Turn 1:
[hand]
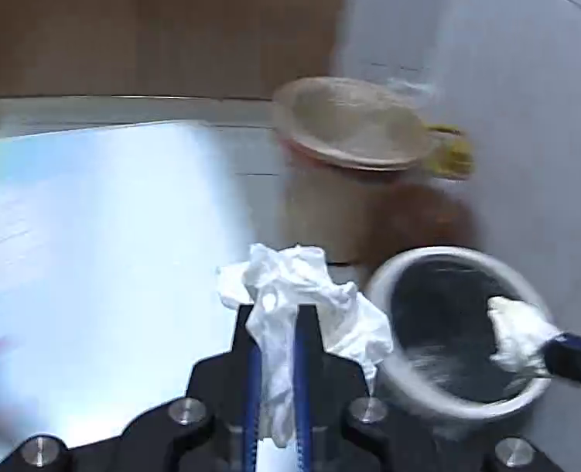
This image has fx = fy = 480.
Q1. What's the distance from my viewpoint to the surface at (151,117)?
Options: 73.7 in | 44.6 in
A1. 44.6 in

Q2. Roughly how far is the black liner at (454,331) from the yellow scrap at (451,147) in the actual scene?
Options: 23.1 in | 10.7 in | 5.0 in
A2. 10.7 in

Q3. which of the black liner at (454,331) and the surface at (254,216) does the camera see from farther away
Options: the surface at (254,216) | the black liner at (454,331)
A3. the surface at (254,216)

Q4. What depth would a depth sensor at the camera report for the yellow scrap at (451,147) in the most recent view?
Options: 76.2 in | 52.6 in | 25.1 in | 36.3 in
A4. 25.1 in

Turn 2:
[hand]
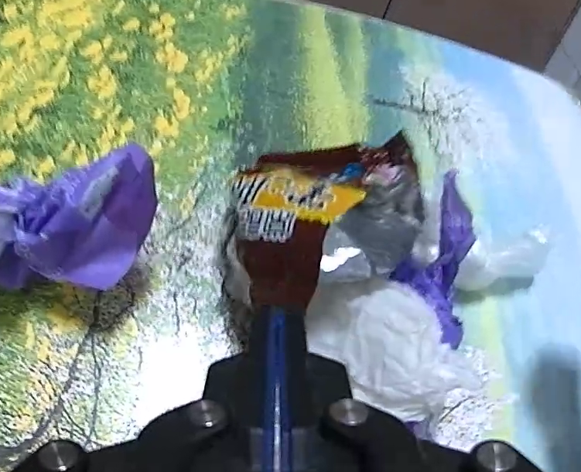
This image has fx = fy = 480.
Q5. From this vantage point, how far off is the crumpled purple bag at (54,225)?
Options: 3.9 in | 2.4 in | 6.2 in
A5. 6.2 in

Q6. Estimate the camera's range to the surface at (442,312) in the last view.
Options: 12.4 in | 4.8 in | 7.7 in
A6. 7.7 in

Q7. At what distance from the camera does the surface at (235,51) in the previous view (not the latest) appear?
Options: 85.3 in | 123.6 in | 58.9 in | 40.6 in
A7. 40.6 in

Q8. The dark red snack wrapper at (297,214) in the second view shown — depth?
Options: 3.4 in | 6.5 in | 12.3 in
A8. 6.5 in

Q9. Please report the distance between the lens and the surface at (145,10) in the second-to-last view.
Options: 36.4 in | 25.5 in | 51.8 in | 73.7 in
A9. 36.4 in

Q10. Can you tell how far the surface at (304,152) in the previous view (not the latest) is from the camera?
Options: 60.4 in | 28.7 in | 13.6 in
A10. 28.7 in

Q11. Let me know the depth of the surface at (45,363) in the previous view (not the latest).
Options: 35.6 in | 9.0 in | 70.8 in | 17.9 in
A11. 9.0 in

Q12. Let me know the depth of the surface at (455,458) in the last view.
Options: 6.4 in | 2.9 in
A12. 2.9 in

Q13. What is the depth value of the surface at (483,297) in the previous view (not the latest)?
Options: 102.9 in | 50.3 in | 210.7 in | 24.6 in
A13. 24.6 in

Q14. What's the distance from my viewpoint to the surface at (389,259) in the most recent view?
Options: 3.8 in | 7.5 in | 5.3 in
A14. 7.5 in

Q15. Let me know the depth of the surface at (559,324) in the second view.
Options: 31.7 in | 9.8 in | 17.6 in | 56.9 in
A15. 9.8 in

